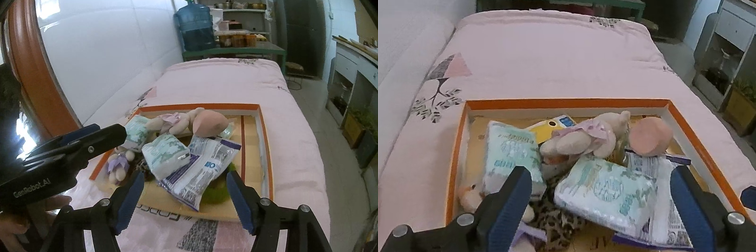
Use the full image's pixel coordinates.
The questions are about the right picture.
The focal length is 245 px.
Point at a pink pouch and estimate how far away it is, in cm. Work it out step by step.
Pixel: (651, 136)
Opposite edges: (628, 136), (673, 136)
Span in the image = 673 - 628 = 45 px
Physical span ≈ 4.6 cm
Depth = focal length · physical span / span in the image = 245 · 4.6 / 45 = 25.0 cm
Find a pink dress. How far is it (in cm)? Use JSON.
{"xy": [584, 140], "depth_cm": 21.1}
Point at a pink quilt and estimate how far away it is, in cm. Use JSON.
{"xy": [549, 54], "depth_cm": 48.6}
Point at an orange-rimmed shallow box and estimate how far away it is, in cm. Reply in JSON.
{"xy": [566, 103], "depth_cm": 32.2}
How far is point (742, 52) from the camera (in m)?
1.385
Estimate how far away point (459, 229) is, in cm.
6.6
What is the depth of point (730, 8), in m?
1.299
